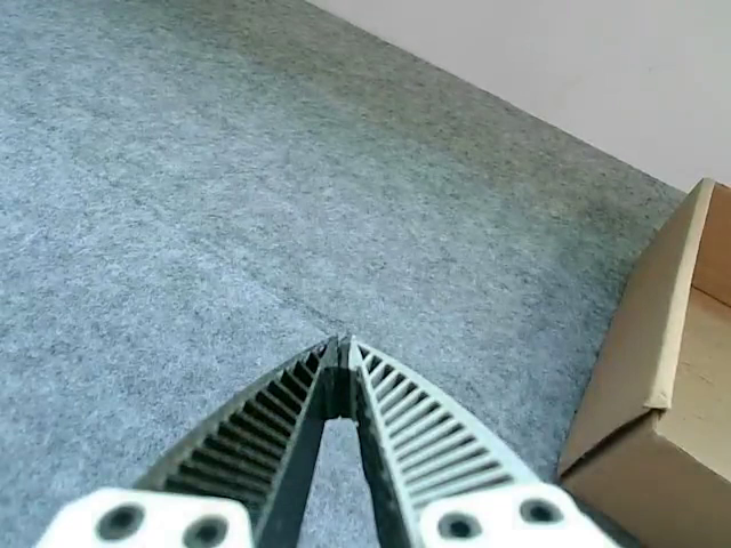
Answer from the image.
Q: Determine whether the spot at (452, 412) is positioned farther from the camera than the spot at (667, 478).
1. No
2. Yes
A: 1
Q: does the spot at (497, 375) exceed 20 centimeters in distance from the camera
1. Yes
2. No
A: 1
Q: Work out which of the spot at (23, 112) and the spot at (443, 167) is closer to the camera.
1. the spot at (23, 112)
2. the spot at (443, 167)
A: 1
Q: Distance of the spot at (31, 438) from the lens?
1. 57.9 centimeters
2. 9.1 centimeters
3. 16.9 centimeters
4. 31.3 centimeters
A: 3
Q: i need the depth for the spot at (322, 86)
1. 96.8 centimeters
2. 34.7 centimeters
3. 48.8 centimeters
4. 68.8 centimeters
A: 2
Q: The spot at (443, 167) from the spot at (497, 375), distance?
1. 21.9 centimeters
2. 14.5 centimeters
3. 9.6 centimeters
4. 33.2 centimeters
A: 2
